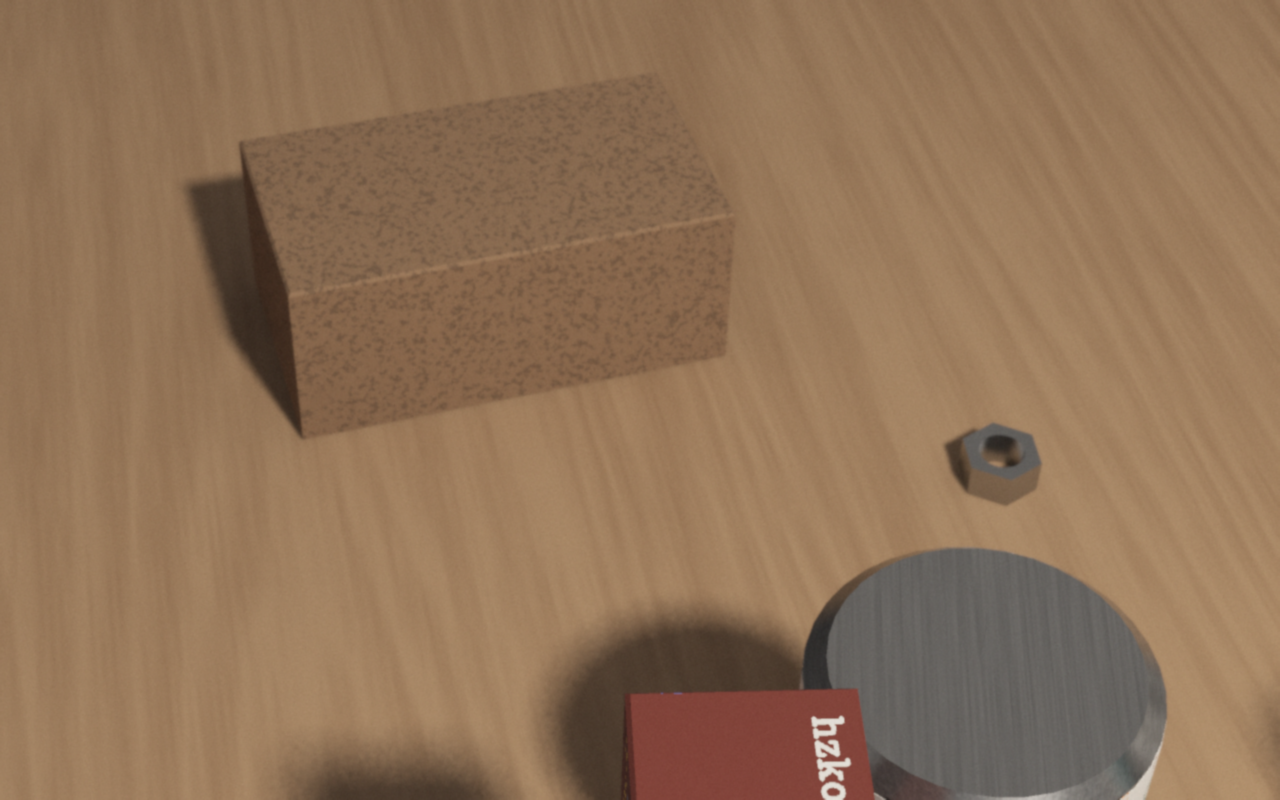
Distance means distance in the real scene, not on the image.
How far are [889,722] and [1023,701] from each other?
0.082 ft

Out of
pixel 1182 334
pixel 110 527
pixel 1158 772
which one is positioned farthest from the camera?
pixel 1182 334

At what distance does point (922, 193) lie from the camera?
0.702 meters

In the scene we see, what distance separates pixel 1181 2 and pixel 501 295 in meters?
0.311

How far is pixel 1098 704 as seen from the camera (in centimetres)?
40.1

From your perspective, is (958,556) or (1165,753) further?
(1165,753)

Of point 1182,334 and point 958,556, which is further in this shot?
point 1182,334

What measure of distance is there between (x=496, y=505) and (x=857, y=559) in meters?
0.097

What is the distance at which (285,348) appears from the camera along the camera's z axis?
61.3 cm

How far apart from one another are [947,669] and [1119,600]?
0.189 meters

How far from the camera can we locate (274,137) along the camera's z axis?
627 millimetres

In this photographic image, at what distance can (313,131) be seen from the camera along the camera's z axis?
62.9 cm

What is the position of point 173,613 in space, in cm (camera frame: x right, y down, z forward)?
(-11.8, 5.4, 56.9)

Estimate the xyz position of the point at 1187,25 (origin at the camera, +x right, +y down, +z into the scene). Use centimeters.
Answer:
(18.8, -12.9, 77.4)

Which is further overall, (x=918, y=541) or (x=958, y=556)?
(x=918, y=541)

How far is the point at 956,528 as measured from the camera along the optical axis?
0.599 meters

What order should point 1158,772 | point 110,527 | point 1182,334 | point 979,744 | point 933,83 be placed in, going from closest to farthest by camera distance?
1. point 979,744
2. point 1158,772
3. point 110,527
4. point 1182,334
5. point 933,83

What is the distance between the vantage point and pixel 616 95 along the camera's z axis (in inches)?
25.43

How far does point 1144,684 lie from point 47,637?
28.7 cm

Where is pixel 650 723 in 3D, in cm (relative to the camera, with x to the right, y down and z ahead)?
(0.2, 5.0, 34.7)

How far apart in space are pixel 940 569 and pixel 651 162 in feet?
0.753

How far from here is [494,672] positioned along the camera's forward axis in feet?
1.833

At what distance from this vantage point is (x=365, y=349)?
23.61 inches
